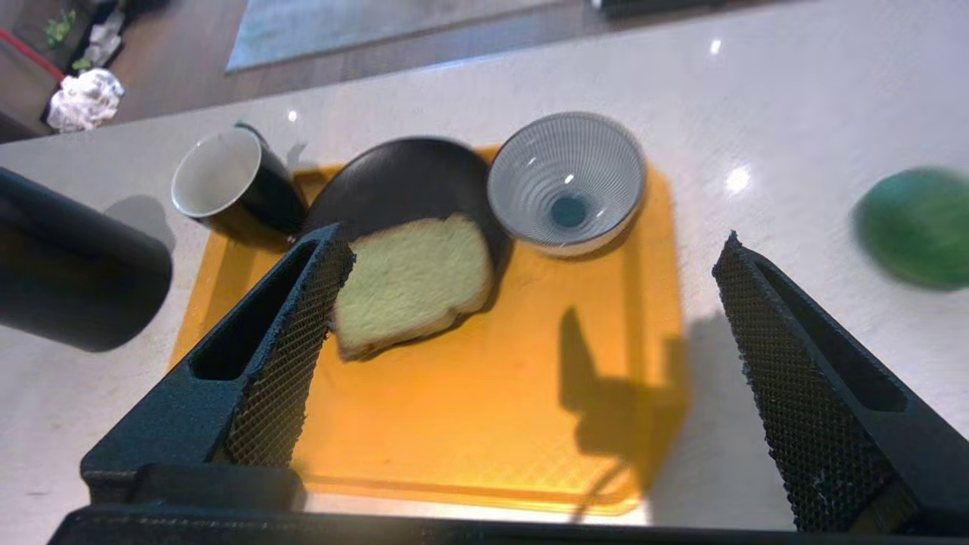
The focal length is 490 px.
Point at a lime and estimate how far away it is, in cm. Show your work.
Pixel: (916, 228)
Opposite edges: (911, 169), (911, 284)
Span in pixels = 284 − 169 = 115 px
Real span ≈ 7.4 cm
Depth = focal length × real span ÷ span in pixels = 490 × 7.4 ÷ 115 = 31.5 cm
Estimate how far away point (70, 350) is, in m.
0.50
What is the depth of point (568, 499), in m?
0.33
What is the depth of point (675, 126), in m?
0.42
